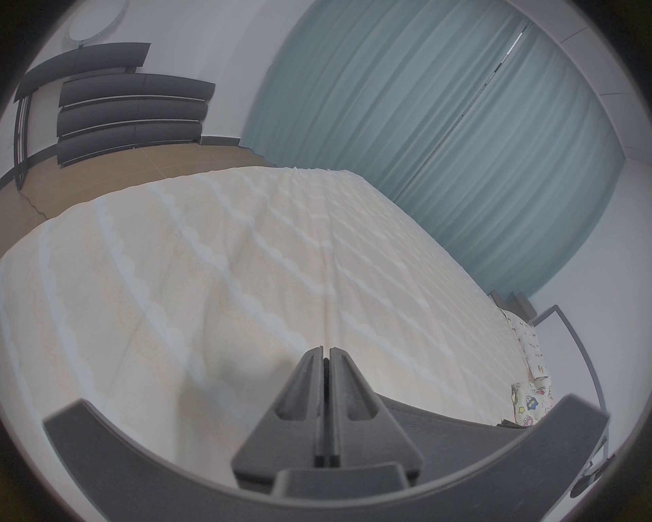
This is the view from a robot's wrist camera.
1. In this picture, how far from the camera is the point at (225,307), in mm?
143 mm.
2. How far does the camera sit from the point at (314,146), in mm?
1363 mm.
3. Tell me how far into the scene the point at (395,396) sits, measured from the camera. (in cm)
16.0 cm.
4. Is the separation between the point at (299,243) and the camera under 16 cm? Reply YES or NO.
NO.
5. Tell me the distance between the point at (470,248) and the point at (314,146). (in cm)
158.2 cm.
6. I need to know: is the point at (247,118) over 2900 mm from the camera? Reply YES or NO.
NO.
